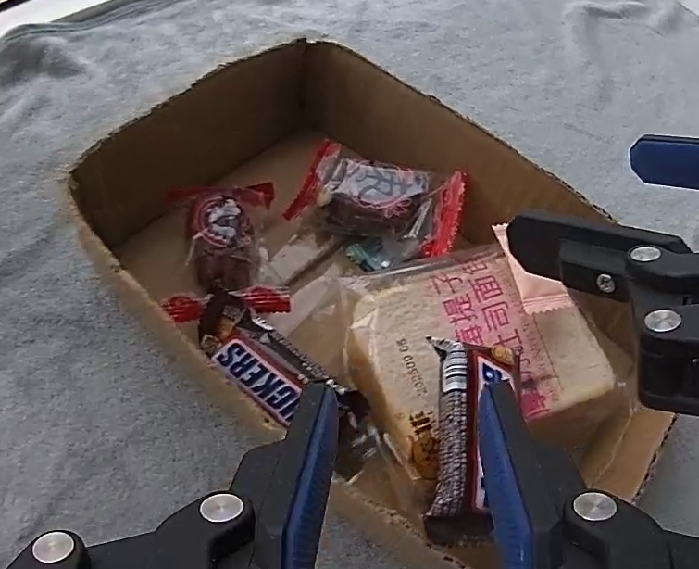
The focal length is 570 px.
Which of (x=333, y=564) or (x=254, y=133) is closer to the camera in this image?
(x=333, y=564)

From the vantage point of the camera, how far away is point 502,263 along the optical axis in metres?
0.243

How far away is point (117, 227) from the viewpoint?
0.888 feet

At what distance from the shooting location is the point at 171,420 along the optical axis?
0.237 meters

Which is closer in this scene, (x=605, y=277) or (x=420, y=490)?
(x=605, y=277)

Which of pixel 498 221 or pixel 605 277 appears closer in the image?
pixel 605 277

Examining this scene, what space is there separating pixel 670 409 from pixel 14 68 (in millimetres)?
440

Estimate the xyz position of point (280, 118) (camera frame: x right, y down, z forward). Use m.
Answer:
(-0.041, -0.097, 0.323)

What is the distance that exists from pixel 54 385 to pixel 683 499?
1.015 feet

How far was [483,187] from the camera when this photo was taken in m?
0.288

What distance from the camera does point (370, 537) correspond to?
210 mm

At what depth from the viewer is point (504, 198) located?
283 millimetres

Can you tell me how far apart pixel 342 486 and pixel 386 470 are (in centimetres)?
4.5

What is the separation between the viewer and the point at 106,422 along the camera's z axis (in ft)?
0.757

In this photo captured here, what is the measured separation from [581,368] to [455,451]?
0.081 m

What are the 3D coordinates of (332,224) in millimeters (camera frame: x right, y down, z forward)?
(-9, -30, 289)

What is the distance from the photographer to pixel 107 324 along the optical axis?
0.257 m

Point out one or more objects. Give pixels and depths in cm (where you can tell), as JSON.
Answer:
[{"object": "bagged bread slice", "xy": [465, 332]}, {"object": "pink sachet", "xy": [534, 285]}, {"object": "open cardboard box", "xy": [196, 119], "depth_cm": 27.6}]
